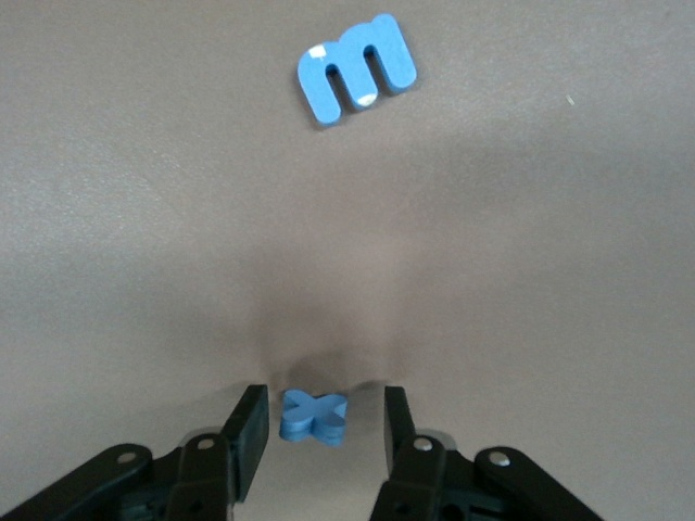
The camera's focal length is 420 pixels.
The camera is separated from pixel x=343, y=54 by 13.5 cm.
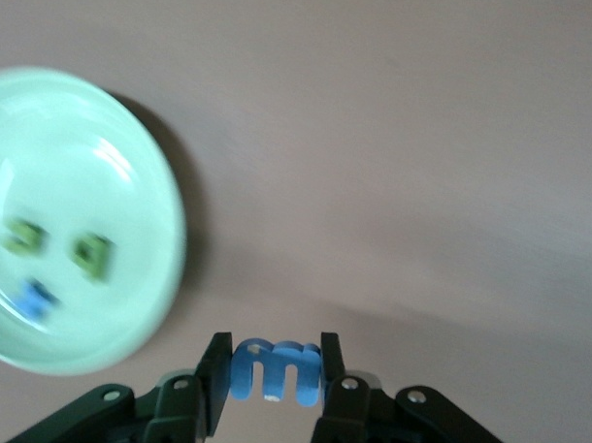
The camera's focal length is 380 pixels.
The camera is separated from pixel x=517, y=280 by 23.2 cm.
